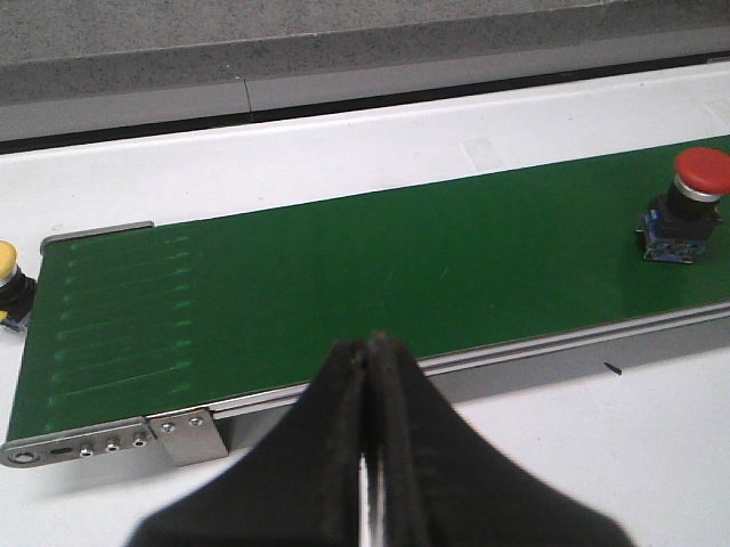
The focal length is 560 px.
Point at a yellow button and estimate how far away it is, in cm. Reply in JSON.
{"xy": [8, 255], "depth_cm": 38.9}
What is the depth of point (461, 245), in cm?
39.7
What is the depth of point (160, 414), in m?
0.318
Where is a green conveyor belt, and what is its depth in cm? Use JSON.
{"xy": [165, 318], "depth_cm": 35.9}
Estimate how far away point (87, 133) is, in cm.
57.9
